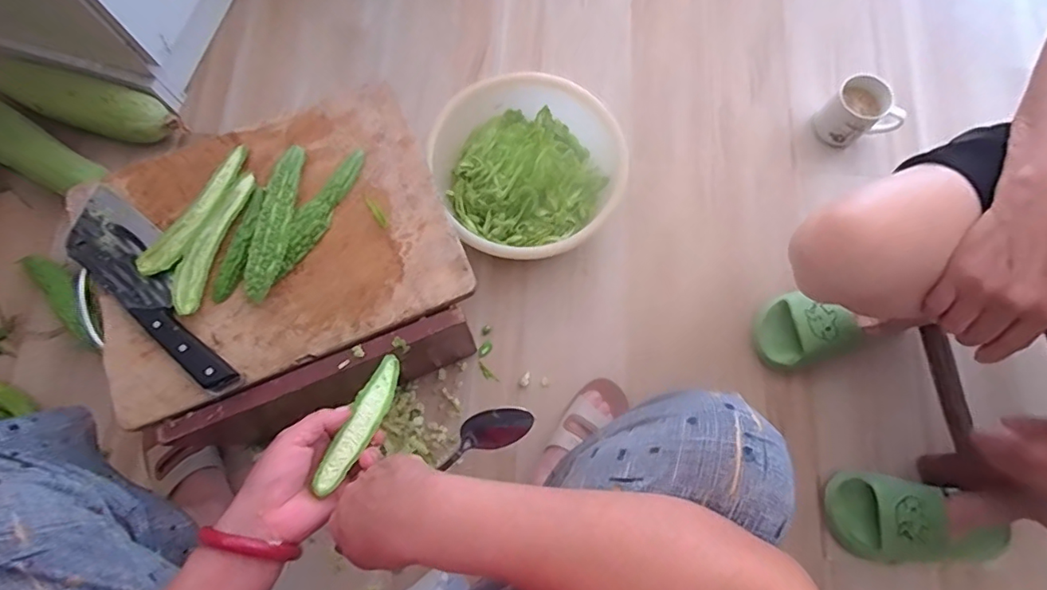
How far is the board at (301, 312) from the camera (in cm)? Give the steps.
Opposite edges: (102, 362), (460, 242)
Real size across the line of sight ≈ 43.0 cm
Apparent size = √((460 − 102)² + (362 − 242)²) = 378 px
Focal length ≈ 530 px
Distance from the camera = focal length × real size / apparent size = 530 × 43.0 / 378 = 60.3 cm
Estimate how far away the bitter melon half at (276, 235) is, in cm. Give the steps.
Opposite edges: (296, 145), (253, 301)
Real size across the line of sight ≈ 18.0 cm
Apparent size = √((296 − 253)² + (301 − 145)²) = 162 px
Distance from the camera = focal length × real size / apparent size = 530 × 18.0 / 162 = 58.9 cm
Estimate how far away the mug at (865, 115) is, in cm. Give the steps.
Opposite edges: (811, 124), (894, 96)
Real size across the line of sight ≈ 14.3 cm
Apparent size = √((894 − 811)² + (124 − 96)²) = 88 px
Distance from the camera = focal length × real size / apparent size = 530 × 14.3 / 88 = 86.1 cm
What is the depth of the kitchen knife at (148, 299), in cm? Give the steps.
Opposite edges: (77, 216), (240, 378)
Real size across the line of sight ≈ 25.0 cm
Apparent size = √((240 − 77)² + (378 − 216)²) = 230 px
Distance from the camera = focal length × real size / apparent size = 530 × 25.0 / 230 = 57.6 cm
